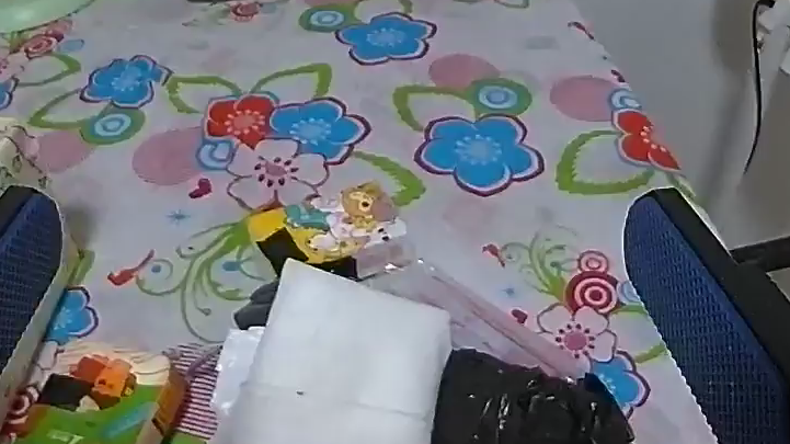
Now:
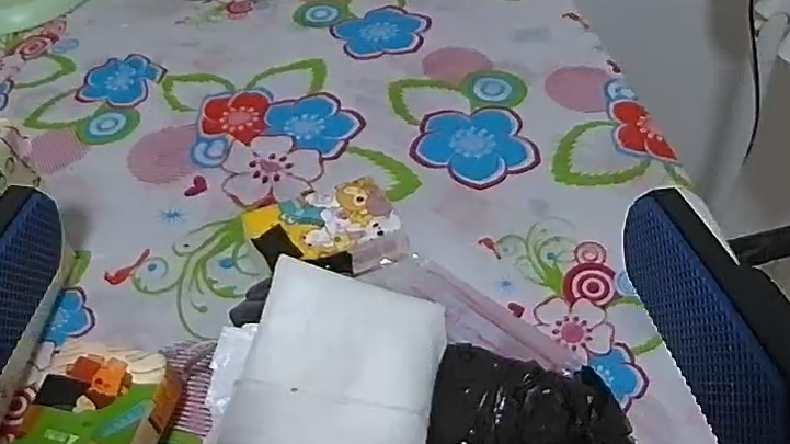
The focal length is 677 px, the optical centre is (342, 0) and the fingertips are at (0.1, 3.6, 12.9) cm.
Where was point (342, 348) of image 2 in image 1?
[348, 352]
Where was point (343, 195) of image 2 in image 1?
[348, 200]
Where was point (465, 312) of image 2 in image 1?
[470, 319]
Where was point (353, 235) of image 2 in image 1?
[358, 240]
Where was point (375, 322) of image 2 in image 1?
[381, 327]
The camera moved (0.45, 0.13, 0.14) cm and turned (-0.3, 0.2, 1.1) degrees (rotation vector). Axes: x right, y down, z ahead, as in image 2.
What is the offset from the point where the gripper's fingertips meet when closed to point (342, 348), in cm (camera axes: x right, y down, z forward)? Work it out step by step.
Same point in image 1: (348, 352)
Lens distortion: too large to triangulate
Depth ≈ 22.7 cm
Right of the camera ≈ 0.0 cm
Down from the camera ≈ 12.8 cm
From the fingertips = (right, down, depth) − fingertips = (0.0, 12.8, 22.7) − (0.1, 3.6, 12.9) = (-0.1, 9.2, 9.8) cm
Would closing now pinch that exact spot? no
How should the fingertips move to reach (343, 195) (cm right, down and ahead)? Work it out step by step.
Same point in image 1: (348, 200)
Lens distortion: small
With the camera's turn undone = (348, 200) rotated by (0.3, -0.2, -1.1) degrees = (349, 196)
Disparity in x = 349 − 343 = 6 px, too small to triangulate
Depth ≈ 35.0 cm
Right of the camera ≈ 0.1 cm
Down from the camera ≈ 10.4 cm
From the fingertips = (right, down, depth) − fingertips = (0.1, 10.4, 35.0) − (0.1, 3.6, 12.9) = (0.0, 6.8, 22.1) cm
Would closing now pinch that exact spot? no
